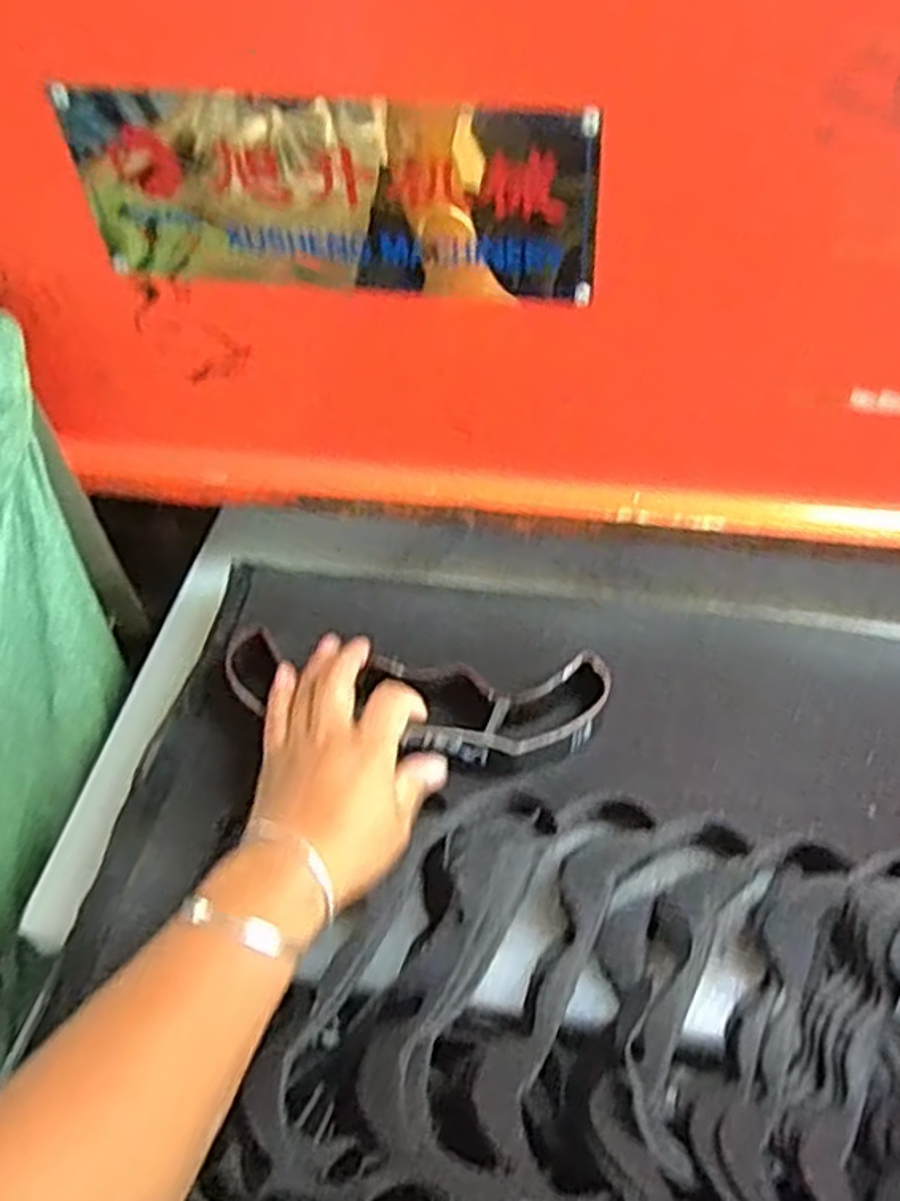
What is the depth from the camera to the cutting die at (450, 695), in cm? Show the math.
Opposite edges: (226, 686), (603, 715)
True span across the line of sight ≈ 23.1 cm
Apparent span = √((603 − 226)² + (715 − 686)²) = 378 px
Focal length ≈ 940 px
Distance from the camera = focal length × true span / apparent span = 940 × 23.1 / 378 = 57.4 cm
